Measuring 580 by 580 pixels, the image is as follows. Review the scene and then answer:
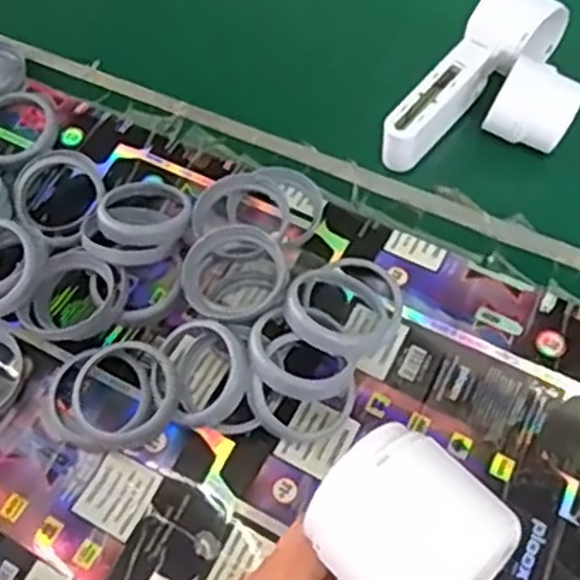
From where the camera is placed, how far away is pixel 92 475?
1.413 feet

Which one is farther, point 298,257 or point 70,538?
point 298,257

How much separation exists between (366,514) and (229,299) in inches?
9.25

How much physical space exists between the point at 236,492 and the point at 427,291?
0.538 feet

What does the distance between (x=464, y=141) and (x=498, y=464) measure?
23.8cm

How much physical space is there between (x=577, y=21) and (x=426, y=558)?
4.365 ft

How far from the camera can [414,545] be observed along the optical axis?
10.32 inches

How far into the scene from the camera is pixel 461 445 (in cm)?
44.5

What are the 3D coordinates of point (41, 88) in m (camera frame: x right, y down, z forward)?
(-0.181, -0.146, 0.561)

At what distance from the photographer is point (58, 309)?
1.597ft

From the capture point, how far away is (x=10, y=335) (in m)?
0.46

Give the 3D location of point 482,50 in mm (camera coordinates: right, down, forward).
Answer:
(128, -161, 540)

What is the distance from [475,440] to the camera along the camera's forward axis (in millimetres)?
446

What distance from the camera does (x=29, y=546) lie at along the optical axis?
1.347ft

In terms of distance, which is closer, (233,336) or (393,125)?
(233,336)

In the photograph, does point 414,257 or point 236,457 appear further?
point 414,257

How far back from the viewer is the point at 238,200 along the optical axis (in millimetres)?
507

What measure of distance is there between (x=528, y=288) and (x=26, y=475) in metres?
0.31

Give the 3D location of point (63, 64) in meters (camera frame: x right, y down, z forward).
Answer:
(-0.173, -0.172, 0.589)

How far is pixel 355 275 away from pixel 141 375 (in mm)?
141

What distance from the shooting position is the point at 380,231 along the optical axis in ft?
1.64
